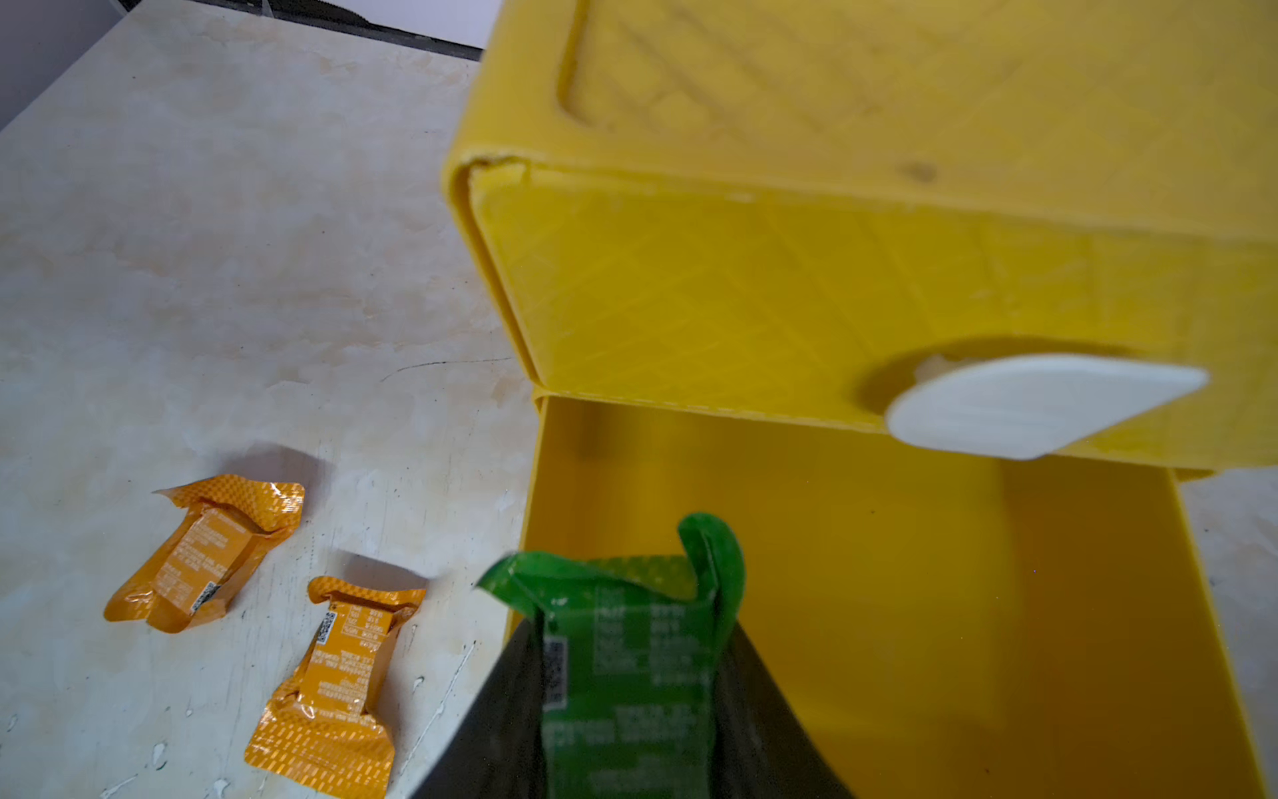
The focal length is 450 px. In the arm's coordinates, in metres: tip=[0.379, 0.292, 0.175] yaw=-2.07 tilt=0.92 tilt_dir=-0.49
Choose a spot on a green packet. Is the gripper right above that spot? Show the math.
Green packet: pixel (632, 620)
Going straight down, the gripper lands at: (626, 640)
Error right in the picture: about 0.000 m
Error up in the picture: about 0.004 m
Picture right, in the arm's axes = (cos(yaw), sin(yaw)) = (cos(-2.07), sin(-2.07)) = (-0.479, -0.878)
Picture up, in the arm's axes = (-sin(yaw), cos(yaw)) = (0.878, -0.479)
Move = error right * picture right + error up * picture up = 0.000 * (-0.479, -0.878) + 0.004 * (0.878, -0.479) = (0.004, -0.002) m
New position = tip + move = (0.379, 0.292) + (0.004, -0.002) = (0.383, 0.290) m
Distance to move = sqrt(0.004^2 + (-0.002)^2) = 0.004 m
Lined up (within 0.02 m)? 0.004 < 0.02, so yes
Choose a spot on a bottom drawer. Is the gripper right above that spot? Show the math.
Bottom drawer: pixel (978, 622)
Going straight down, the gripper lands at: (626, 640)
Error right in the picture: about 0.131 m
Error up in the picture: about 0.006 m
Picture right, in the arm's axes = (cos(yaw), sin(yaw)) = (cos(-2.07), sin(-2.07)) = (-0.479, -0.878)
Picture up, in the arm's axes = (-sin(yaw), cos(yaw)) = (0.878, -0.479)
Move = error right * picture right + error up * picture up = 0.131 * (-0.479, -0.878) + 0.006 * (0.878, -0.479) = (-0.057, -0.118) m
New position = tip + move = (0.379, 0.292) + (-0.057, -0.118) = (0.322, 0.174) m
Distance to move = sqrt((-0.057)^2 + (-0.118)^2) = 0.131 m
Lined up (within 0.02 m)? 0.131 >= 0.02, so no
